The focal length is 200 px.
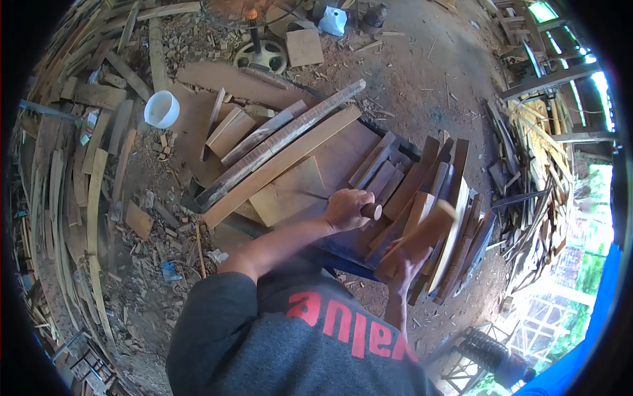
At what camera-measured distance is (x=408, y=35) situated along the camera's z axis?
139.3 cm

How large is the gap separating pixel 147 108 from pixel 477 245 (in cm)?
129.1

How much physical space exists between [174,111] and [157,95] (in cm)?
10.3

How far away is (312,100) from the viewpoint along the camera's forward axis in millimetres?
591

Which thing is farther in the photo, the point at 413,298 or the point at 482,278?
the point at 482,278

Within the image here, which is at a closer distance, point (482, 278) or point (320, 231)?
point (320, 231)

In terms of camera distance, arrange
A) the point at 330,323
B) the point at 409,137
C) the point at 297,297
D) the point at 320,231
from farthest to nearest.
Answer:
the point at 409,137
the point at 320,231
the point at 297,297
the point at 330,323

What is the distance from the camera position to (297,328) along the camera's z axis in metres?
0.177

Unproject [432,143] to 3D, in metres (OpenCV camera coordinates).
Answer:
(0.432, -0.209, 0.653)

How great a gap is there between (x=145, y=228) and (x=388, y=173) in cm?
157.5

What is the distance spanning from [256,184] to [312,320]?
43.1 cm

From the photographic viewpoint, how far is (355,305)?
26.6 centimetres

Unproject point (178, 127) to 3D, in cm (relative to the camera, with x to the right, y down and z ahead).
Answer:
(-46.7, -24.0, 53.9)

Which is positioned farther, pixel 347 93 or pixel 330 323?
pixel 347 93

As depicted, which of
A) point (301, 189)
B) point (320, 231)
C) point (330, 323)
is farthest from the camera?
point (301, 189)

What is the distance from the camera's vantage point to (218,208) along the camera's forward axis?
21.89 inches

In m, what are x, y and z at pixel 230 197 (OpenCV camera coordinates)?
(-0.250, -0.005, 0.554)

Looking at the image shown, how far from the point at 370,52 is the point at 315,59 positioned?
0.500 m

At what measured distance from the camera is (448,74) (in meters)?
1.505

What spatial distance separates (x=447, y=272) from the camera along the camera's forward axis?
61.6 centimetres

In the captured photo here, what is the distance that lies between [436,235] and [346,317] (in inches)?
9.77

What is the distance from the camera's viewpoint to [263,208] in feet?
1.864

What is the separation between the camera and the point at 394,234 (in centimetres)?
60.1
